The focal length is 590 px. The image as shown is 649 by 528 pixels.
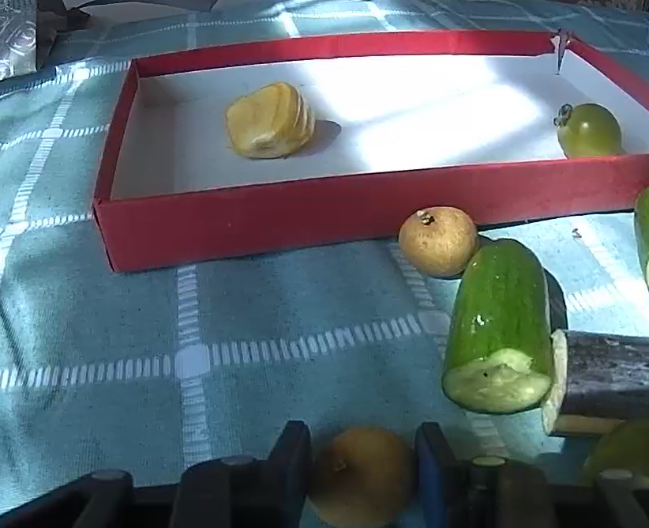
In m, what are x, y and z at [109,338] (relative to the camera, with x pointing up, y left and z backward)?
(-0.026, 0.079, -0.205)

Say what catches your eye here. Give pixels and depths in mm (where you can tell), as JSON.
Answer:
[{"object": "small brown round fruit", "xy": [362, 477], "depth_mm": 130}, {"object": "green tomato", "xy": [588, 130], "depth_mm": 276}, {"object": "red tray", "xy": [384, 216], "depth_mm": 240}, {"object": "green fruit", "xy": [639, 458]}]

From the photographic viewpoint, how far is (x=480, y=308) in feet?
0.576

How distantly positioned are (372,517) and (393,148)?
216 millimetres

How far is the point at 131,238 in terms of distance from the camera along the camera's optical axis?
220 millimetres

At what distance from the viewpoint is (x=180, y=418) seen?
177mm

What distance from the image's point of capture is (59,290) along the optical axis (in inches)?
8.87

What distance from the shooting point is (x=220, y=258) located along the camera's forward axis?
23.8 cm

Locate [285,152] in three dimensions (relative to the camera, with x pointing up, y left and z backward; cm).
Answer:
(5.7, 2.0, -29.6)

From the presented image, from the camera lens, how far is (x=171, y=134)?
32.2 cm

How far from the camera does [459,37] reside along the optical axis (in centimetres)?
39.1

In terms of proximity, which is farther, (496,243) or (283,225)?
(283,225)

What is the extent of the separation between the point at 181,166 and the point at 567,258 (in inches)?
7.61

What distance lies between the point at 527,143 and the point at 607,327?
0.145m

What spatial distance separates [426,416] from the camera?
0.585 ft

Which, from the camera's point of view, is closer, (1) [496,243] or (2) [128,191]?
(1) [496,243]

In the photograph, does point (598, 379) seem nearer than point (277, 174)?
Yes

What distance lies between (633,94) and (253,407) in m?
0.311
